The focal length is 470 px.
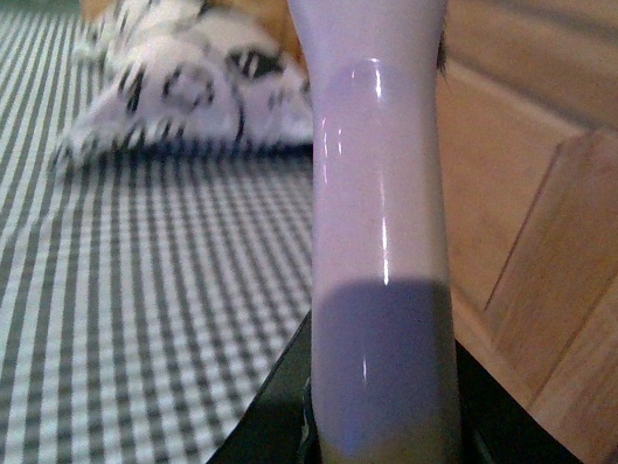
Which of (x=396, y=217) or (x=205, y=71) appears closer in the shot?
(x=396, y=217)

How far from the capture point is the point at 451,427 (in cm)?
7.1

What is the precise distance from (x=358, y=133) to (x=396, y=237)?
0.069 ft

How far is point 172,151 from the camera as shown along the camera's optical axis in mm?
663

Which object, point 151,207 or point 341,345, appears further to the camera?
point 151,207

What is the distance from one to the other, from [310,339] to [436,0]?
0.247 ft

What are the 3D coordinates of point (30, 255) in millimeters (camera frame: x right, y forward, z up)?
(-271, 464, -23)

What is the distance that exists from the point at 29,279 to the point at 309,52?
0.432 meters

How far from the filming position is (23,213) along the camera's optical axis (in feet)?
1.687

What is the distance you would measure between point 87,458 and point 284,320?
19.3cm

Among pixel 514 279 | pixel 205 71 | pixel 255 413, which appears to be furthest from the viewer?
pixel 205 71

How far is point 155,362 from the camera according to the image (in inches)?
15.30

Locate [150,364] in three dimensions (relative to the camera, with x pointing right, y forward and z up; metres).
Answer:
(-0.129, 0.387, -0.108)

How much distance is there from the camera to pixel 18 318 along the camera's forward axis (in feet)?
1.307

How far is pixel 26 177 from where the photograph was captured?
0.568 meters

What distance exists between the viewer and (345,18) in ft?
0.303

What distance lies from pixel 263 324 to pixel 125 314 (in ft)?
0.405

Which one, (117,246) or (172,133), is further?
(172,133)

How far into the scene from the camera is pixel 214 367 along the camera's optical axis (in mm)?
394

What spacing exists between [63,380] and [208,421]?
0.115 m

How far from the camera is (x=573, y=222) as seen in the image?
0.363m

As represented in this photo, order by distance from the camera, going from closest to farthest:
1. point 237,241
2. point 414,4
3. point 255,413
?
point 255,413
point 414,4
point 237,241

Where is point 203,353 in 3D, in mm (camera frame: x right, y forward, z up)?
(-90, 405, -104)
